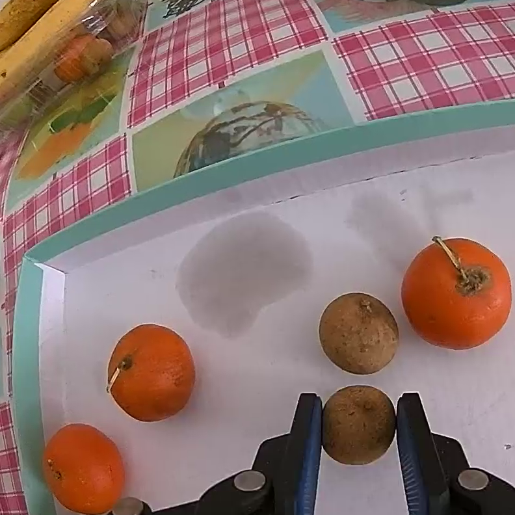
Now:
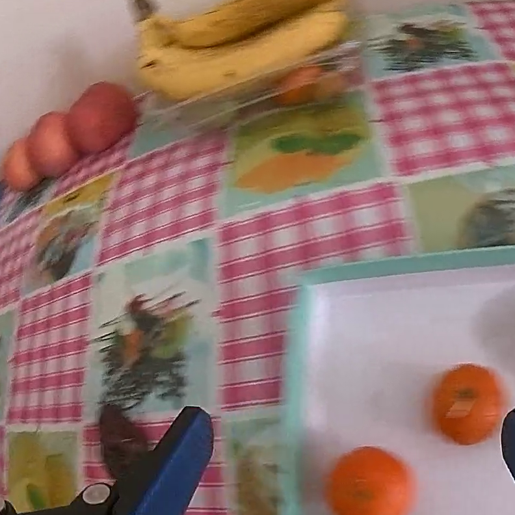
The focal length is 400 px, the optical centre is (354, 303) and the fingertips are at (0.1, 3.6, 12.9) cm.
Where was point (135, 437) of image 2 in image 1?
out of view
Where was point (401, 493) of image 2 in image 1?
[103, 471]
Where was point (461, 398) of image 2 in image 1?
[121, 368]
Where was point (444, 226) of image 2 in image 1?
[163, 169]
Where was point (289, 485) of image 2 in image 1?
[26, 467]
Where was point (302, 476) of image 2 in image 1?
[44, 457]
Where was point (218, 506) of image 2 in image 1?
[20, 490]
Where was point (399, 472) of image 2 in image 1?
[102, 450]
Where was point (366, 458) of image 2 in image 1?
[64, 437]
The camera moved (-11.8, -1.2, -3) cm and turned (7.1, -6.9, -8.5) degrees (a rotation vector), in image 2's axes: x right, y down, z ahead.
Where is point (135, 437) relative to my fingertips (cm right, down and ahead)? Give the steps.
Same point in image 1: out of view, so can't triangulate
Depth ≈ 19.7 cm
Right of the camera ≈ -12.7 cm
Down from the camera ≈ 7.8 cm
From the fingertips = (right, down, depth) - fingertips = (-12.7, 7.8, 19.7) - (0.1, 3.6, 12.9) = (-12.8, 4.2, 6.8) cm
Between the fingers? no
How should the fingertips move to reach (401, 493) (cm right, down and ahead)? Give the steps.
Same point in image 1: (103, 471)
Lens distortion: too large to triangulate
Depth ≈ 15.5 cm
Right of the camera ≈ 2.0 cm
Down from the camera ≈ 8.1 cm
From the fingertips = (right, down, depth) - fingertips = (2.0, 8.1, 15.5) - (0.1, 3.6, 12.9) = (1.9, 4.5, 2.6) cm
Between the fingers? no
